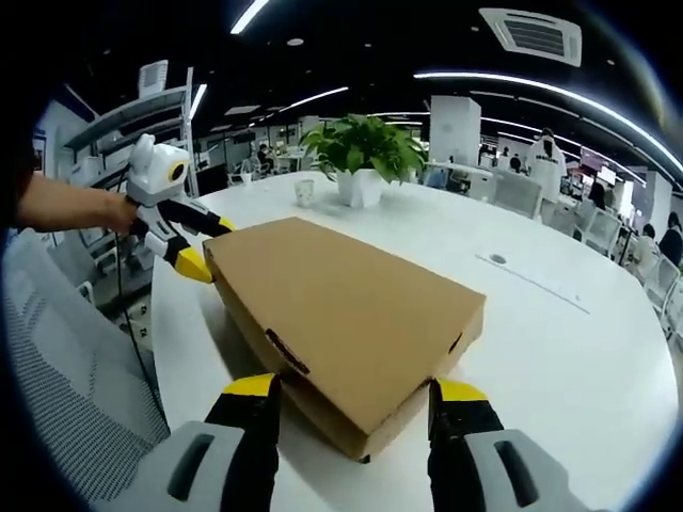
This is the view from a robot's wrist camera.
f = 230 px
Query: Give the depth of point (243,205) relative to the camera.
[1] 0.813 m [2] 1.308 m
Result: [1] 0.813 m
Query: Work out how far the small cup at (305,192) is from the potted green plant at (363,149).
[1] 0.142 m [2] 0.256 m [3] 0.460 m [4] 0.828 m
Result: [2] 0.256 m
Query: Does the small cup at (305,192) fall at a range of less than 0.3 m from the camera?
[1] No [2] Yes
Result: [1] No
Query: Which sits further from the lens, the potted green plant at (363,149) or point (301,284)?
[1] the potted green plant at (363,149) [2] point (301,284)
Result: [1] the potted green plant at (363,149)
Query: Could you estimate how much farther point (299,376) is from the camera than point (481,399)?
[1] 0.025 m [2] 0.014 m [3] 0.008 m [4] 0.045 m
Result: [1] 0.025 m
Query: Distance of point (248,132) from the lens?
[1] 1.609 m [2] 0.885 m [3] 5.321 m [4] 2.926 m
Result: [3] 5.321 m
